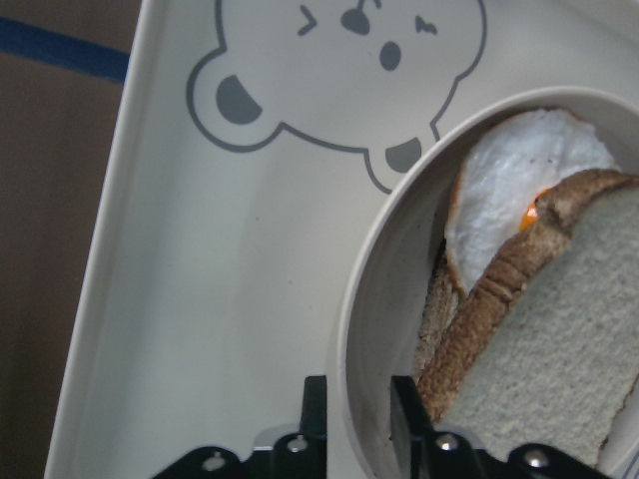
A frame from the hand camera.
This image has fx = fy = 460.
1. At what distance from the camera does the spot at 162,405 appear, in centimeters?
17.5 centimeters or so.
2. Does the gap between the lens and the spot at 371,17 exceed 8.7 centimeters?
Yes.
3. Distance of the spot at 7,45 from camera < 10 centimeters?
No.
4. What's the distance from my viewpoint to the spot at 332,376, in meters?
Looks like 0.198 meters.
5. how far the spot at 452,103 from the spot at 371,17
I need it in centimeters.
The distance is about 4.9 centimeters.
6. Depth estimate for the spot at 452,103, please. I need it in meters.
Its depth is about 0.196 meters.
